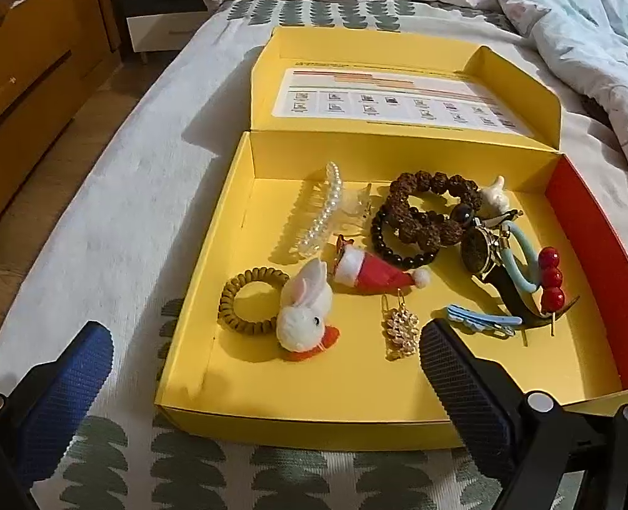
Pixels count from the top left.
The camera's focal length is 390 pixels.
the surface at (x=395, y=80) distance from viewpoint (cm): 44.9
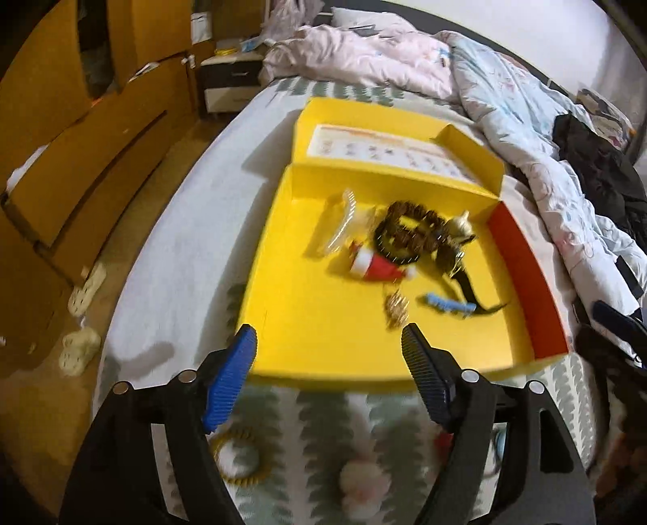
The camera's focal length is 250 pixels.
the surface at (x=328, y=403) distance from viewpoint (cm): 19.5
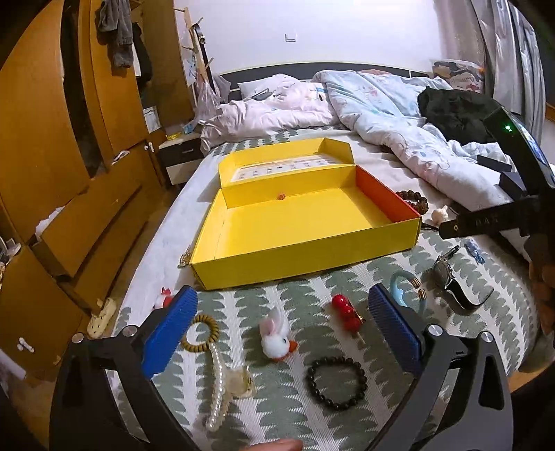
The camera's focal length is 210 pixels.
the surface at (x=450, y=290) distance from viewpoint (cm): 21.2
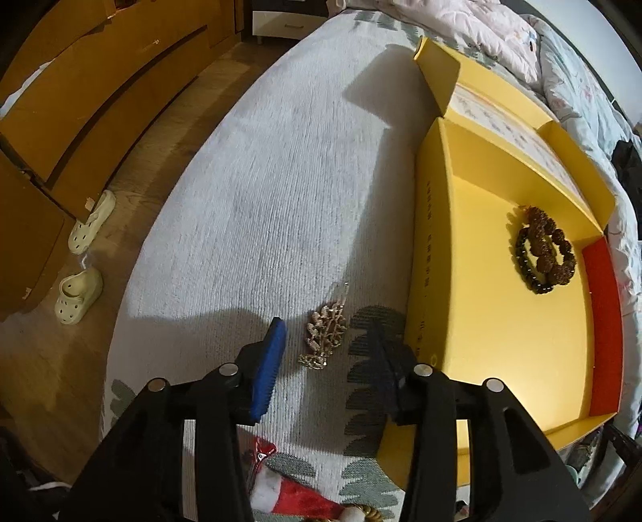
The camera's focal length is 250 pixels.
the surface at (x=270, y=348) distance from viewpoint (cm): 9.5
